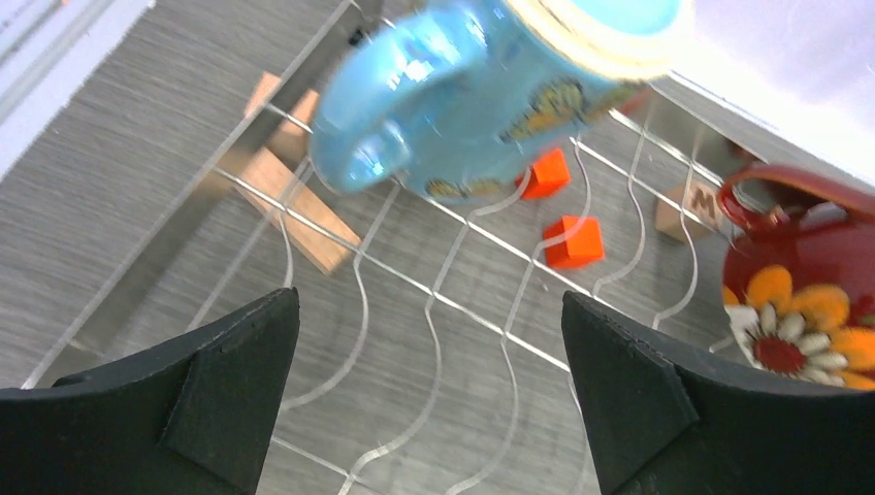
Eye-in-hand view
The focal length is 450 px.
**From where the camera sits, is the blue cup at (485, 93) farther or closer than the red cup at (801, 274)?**
Closer.

**which direction does the red cup at (801, 274) need to be dragged to reach the blue cup at (485, 93), right or left?**
Left.

**On screen, must the red cup at (801, 274) move down or up to reach the blue cup at (485, 93)?**
Up.

